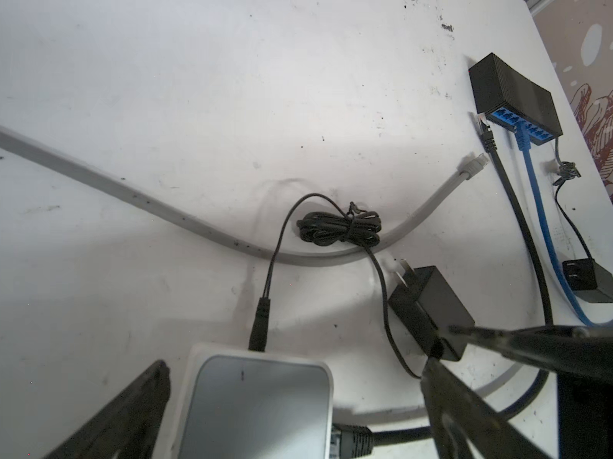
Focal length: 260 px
If air were blown at the switch at column 512, row 91 from the photo's middle outward, which way would the switch at column 512, row 91 be pushed, left or right?
Answer: Right.
Would a rightward sideways sweep of the gripper, in the camera's view, be the direction that could clip the black plug at column 486, row 137?
Answer: Yes.
After a vertical flip of this frame, where would the black plug at column 486, row 137 appear: left or right?
Answer: Right.
